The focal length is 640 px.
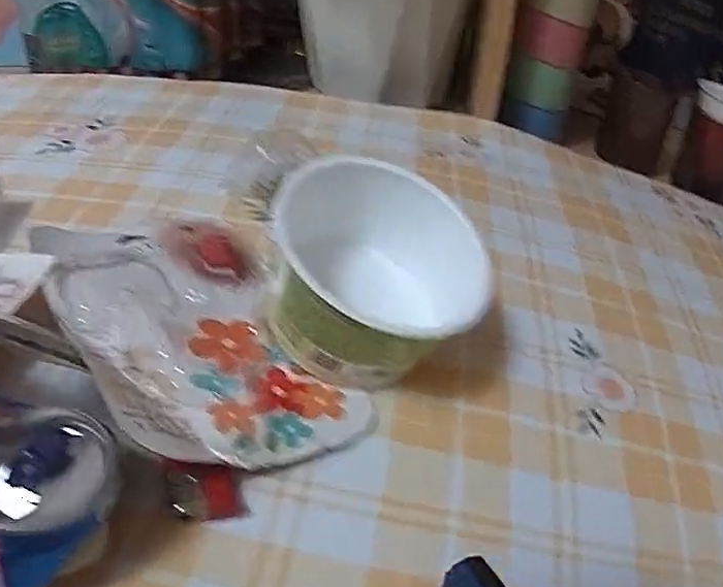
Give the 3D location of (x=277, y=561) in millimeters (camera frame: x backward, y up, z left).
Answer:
(-191, -86, 25)

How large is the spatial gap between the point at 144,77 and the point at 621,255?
0.405 m

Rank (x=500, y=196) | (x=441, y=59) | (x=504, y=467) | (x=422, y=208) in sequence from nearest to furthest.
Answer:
(x=504, y=467)
(x=422, y=208)
(x=500, y=196)
(x=441, y=59)

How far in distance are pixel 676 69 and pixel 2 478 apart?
821 millimetres

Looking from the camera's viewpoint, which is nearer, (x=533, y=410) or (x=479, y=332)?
(x=533, y=410)

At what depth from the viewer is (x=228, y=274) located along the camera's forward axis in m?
0.292

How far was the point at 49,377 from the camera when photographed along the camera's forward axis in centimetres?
23.3

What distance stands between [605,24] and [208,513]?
65.9 cm

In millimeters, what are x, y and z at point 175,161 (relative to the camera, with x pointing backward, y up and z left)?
(-390, 87, 115)

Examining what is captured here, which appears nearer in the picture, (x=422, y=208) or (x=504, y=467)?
(x=504, y=467)

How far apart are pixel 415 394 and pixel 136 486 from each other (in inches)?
4.66

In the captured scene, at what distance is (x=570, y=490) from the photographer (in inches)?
9.31

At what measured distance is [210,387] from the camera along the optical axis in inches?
9.11

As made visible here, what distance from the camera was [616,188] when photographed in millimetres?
476

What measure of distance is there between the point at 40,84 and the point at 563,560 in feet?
1.756

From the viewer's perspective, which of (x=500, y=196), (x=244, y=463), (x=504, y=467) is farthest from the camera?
(x=500, y=196)

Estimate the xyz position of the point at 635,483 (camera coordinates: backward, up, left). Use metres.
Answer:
(-0.246, -0.073, -0.121)

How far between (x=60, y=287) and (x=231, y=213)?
0.123 meters

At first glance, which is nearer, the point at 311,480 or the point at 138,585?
the point at 138,585

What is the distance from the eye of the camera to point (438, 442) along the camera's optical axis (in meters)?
0.244

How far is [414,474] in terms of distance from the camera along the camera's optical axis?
0.229 m

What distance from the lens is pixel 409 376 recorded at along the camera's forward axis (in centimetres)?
26.9

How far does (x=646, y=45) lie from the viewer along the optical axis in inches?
26.86
